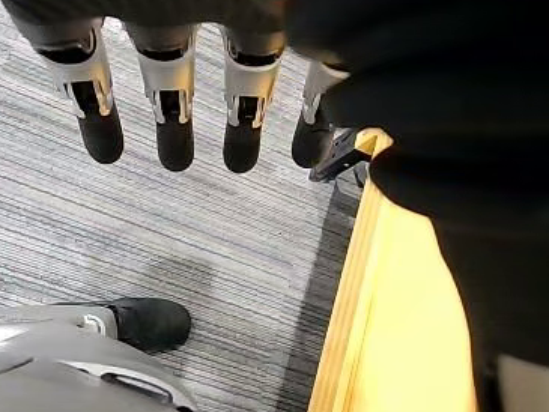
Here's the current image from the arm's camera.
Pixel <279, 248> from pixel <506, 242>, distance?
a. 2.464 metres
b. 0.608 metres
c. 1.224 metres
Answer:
b
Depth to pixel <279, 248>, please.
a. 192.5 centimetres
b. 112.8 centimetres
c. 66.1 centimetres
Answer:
c
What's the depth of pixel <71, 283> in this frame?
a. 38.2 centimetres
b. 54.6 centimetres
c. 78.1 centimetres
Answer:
b
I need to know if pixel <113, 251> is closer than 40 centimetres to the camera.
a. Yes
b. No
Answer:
b
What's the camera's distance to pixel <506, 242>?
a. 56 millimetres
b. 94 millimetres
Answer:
a
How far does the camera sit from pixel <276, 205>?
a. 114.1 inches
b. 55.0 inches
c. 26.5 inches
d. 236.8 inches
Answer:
c
